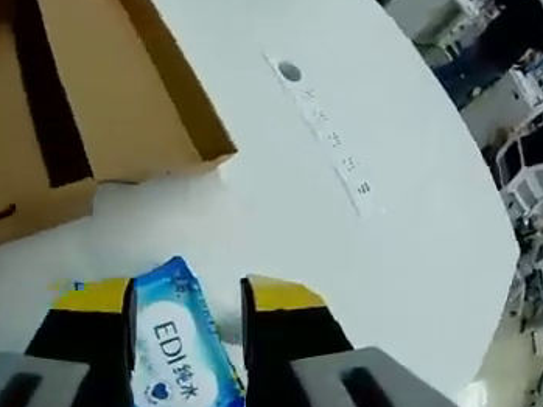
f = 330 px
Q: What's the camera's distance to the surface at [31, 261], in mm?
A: 233 mm.
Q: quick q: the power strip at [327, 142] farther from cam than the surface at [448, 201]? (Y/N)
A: N.
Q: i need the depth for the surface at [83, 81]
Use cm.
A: 23.2 cm.
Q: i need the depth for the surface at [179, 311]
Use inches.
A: 10.2 in.
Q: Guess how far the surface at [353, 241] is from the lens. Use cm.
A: 43.5 cm.
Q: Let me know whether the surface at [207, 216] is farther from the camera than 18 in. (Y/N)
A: N.
